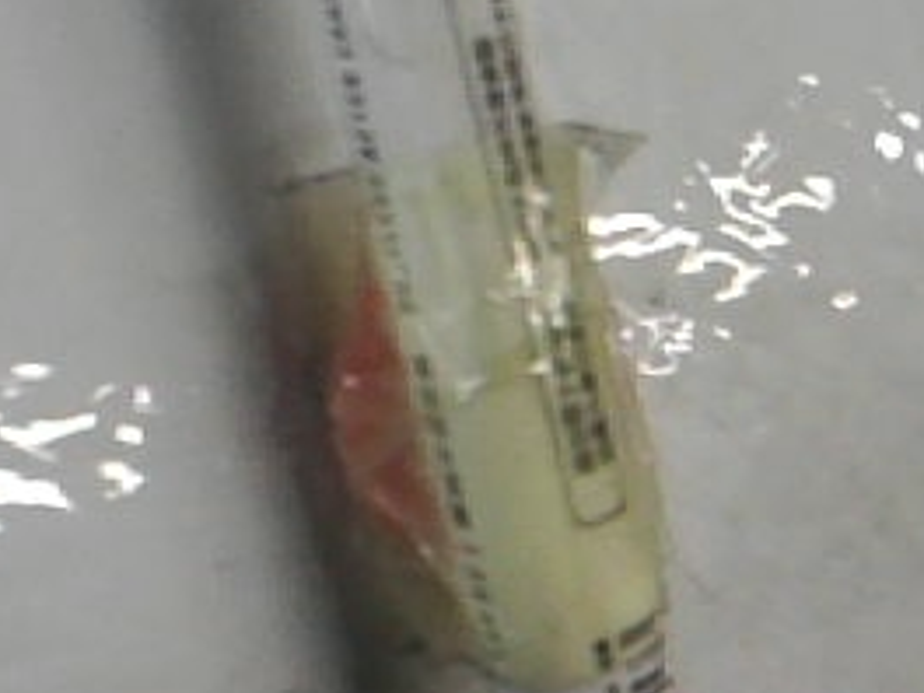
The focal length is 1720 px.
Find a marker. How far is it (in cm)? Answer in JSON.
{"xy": [481, 397], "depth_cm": 13.0}
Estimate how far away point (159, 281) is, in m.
0.140
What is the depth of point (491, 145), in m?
0.128
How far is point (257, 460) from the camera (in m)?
0.145
